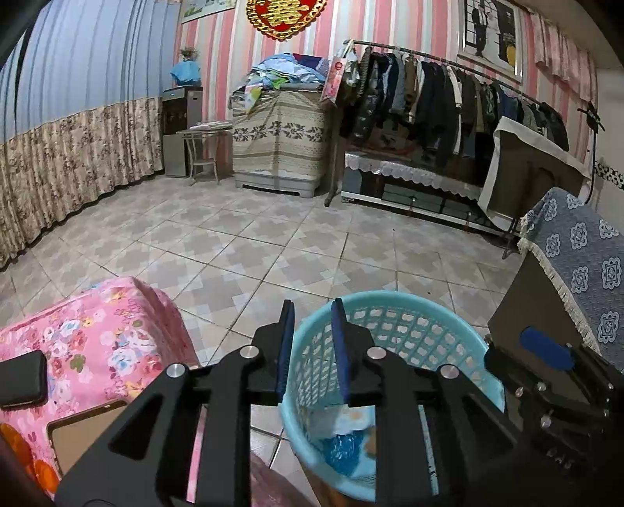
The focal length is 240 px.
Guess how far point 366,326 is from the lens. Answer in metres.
Maybe 0.312 m.

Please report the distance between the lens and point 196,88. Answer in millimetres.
Roughly 1933 mm.

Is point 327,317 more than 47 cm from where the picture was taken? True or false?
False.

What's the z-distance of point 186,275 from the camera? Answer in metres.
Point 186,275 sits about 1.006 m away.

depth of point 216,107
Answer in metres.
Around 2.130 m.

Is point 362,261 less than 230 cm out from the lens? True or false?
True.

